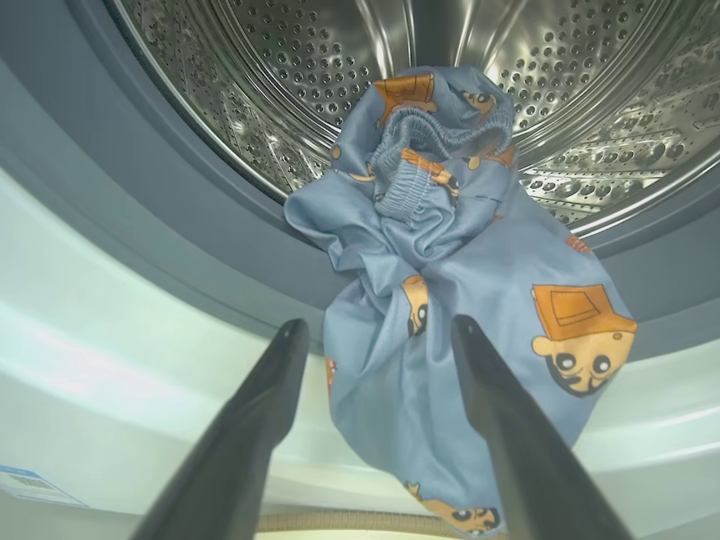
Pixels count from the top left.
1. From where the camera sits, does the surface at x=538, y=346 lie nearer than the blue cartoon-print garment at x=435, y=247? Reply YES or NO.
YES
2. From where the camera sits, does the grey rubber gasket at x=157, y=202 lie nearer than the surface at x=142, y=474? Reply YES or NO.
YES
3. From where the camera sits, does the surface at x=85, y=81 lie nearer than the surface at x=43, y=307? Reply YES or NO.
YES
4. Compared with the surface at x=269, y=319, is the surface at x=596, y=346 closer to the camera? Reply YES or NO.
YES
